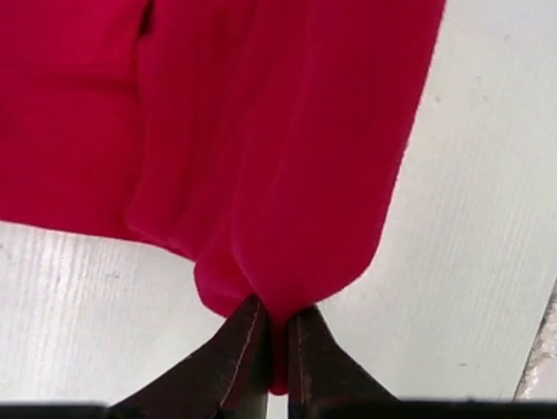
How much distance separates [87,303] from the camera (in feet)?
0.91

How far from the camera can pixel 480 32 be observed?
28.5 cm

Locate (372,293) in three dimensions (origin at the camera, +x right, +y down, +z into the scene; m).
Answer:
(0.051, 0.046, 0.300)

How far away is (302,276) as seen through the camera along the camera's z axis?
13.5 centimetres

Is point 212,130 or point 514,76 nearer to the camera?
point 212,130

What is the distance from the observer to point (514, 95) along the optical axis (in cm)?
29.4

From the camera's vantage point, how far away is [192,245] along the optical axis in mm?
264

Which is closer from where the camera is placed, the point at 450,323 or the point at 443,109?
the point at 443,109

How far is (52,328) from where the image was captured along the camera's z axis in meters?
0.28

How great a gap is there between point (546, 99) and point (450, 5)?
0.07m

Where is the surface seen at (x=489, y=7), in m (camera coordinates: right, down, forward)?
(0.107, -0.102, 0.284)

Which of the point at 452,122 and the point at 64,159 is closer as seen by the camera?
the point at 64,159

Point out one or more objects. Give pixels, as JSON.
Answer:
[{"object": "pinched red cloth", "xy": [282, 179]}]

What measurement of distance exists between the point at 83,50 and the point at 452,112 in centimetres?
18.0

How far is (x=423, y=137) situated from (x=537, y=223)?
8.7cm

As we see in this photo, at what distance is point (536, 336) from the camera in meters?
0.32

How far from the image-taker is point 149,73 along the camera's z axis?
0.831ft

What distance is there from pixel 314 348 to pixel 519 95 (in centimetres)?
24.4
